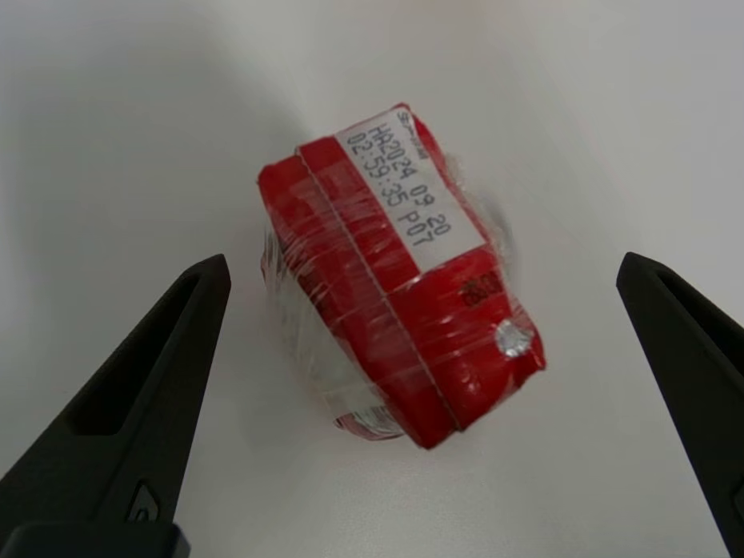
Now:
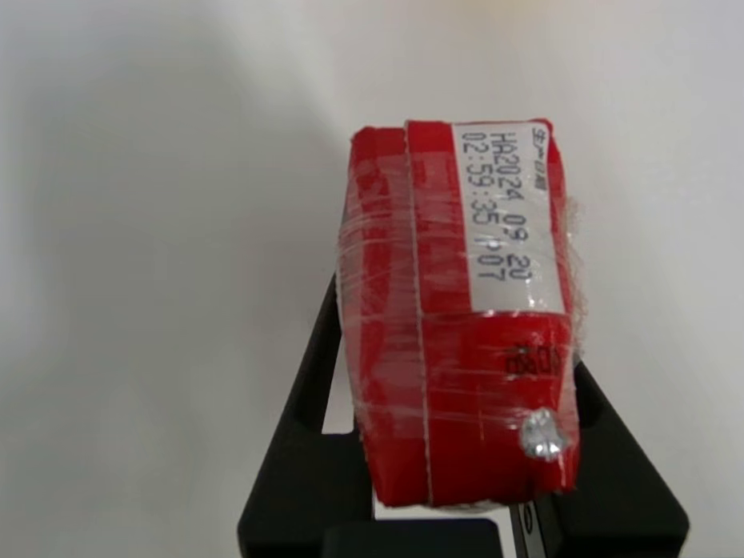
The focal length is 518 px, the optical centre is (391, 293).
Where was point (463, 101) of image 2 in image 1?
[430, 85]
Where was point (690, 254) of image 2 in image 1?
[664, 227]
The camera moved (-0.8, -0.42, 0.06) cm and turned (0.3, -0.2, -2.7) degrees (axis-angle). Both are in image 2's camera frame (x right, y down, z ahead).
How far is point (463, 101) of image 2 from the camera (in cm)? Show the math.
Match in image 1: (430, 85)
Lens distortion: small
Corrected for the turn = (430, 85) rotated by (-0.3, 0.2, 2.7) degrees = (441, 90)
Shift in x = 441 - 463 = -22 px
Pixels from centre = 441 - 391 = 50 px
Depth = (focal length · move right - pixels from centre · move ahead) / shift = (518 · (-0.8) - 50 · 0.06) / (-22) = (-414.4 - 3) / (-22) = -417.4 / (-22) = 19.0 cm
